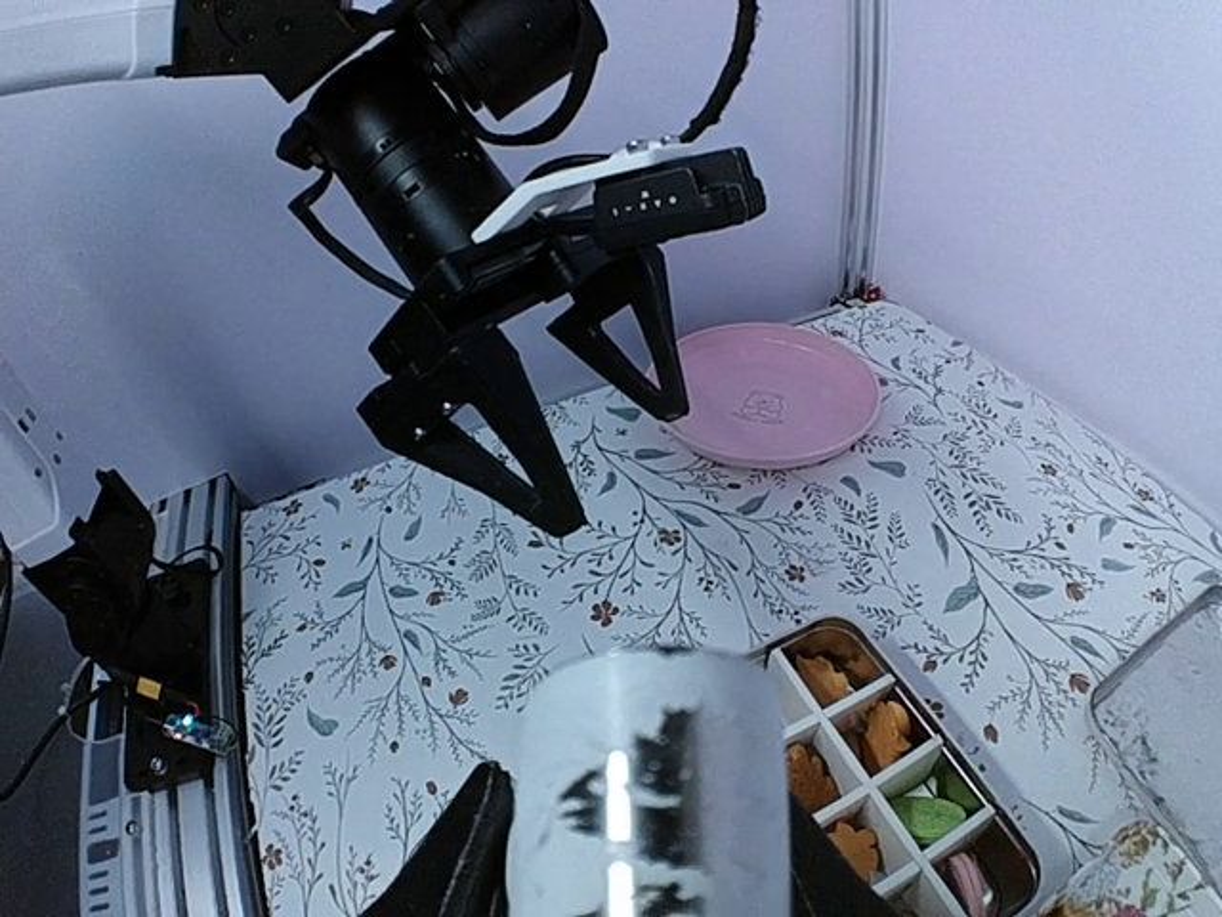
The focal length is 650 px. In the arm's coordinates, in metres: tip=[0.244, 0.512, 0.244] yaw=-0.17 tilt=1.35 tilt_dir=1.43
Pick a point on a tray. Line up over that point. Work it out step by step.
Tray: at (909, 879)
Spot straight below the gripper: (621, 786)
Offset right in the image ≈ 0.103 m
Offset up in the image ≈ 0.016 m, after correcting for the viewing angle (in raw pixels, the point is below the landing spot)
Image right, in the arm's axes = (cos(yaw), sin(yaw)) = (cos(-0.17), sin(-0.17)) = (0.986, -0.169)
Image up, in the arm's axes = (-sin(yaw), cos(yaw)) = (0.169, 0.986)
Move = offset right × image right + offset up × image up = 0.103 × (0.986, -0.169) + 0.016 × (0.169, 0.986) = (0.104, -0.002) m
Target = tip + move = (0.244, 0.512) + (0.104, -0.002) = (0.348, 0.510) m
Distance to move = √(0.104² + (-0.002)²) = 0.104 m
Lined up before moving (within 0.02 m)? 0.104 ≥ 0.02, so no
